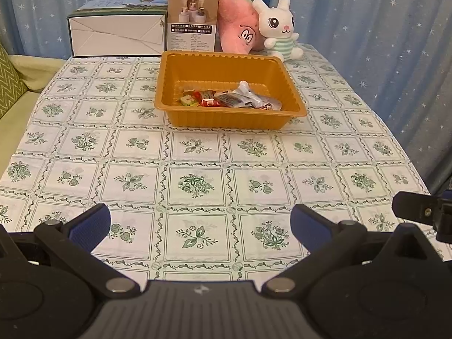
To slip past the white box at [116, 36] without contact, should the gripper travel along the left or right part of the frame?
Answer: right
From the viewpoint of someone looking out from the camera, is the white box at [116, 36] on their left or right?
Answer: left
